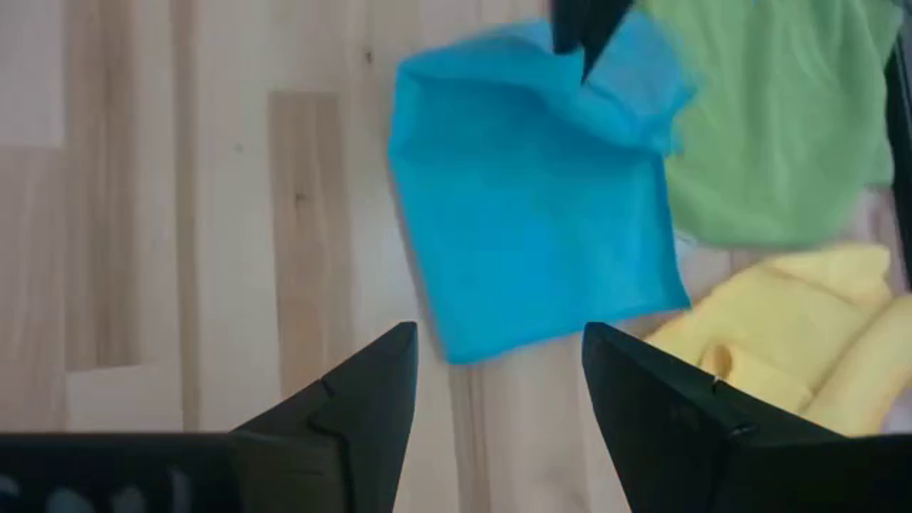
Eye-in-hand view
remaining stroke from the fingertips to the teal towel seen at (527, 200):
8 inches
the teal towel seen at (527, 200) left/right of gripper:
right
